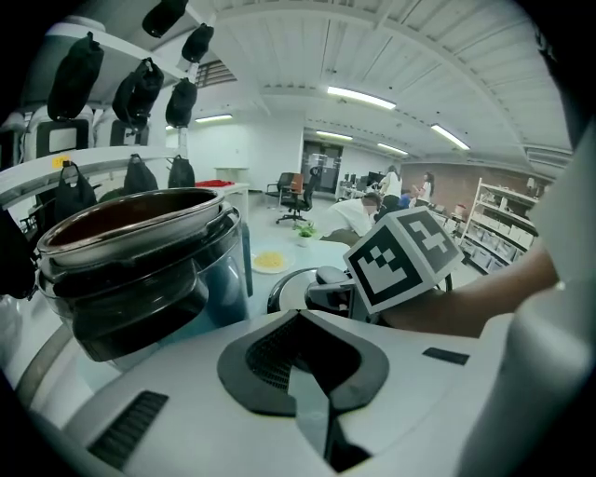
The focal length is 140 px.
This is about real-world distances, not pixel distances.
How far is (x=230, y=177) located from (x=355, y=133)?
4.344 metres

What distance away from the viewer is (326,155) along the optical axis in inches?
189.17

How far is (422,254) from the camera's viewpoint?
0.077 meters

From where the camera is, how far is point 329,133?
13.369 feet

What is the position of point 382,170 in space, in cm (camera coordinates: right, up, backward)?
(352.2, 287.6, -490.4)

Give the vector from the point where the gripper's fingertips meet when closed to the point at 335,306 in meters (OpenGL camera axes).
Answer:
(0.043, -0.033, -0.058)

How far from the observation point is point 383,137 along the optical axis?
3.680 meters

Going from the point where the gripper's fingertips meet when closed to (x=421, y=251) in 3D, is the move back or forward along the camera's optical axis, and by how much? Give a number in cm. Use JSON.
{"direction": "back", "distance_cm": 3.1}

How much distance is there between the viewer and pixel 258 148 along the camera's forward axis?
12.015 feet

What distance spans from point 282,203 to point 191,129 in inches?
166.05

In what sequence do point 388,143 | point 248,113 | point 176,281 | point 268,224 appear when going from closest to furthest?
point 176,281 < point 268,224 < point 248,113 < point 388,143

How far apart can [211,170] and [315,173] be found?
11.104 feet

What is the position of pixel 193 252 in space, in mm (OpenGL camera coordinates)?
(-73, -8, -87)

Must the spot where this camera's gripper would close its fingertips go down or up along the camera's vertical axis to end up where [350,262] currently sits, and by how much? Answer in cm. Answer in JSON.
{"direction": "up", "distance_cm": 3.2}

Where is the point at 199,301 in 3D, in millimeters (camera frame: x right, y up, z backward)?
(-68, -43, -84)

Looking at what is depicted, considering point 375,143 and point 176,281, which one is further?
point 375,143

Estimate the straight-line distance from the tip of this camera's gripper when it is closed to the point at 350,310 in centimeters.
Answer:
5.6

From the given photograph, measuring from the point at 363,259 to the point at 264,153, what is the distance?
179.41 inches

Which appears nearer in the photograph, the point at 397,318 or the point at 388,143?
the point at 397,318

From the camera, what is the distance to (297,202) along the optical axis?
8.112ft

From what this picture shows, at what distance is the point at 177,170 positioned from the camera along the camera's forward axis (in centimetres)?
51.5

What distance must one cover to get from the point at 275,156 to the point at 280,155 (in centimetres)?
17.4

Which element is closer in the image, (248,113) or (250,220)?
(250,220)

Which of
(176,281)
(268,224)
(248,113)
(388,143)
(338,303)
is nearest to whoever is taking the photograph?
(176,281)

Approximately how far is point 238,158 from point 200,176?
1.371 m

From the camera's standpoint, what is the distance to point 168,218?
0.238 feet

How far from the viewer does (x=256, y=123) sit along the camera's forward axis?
3.369 m
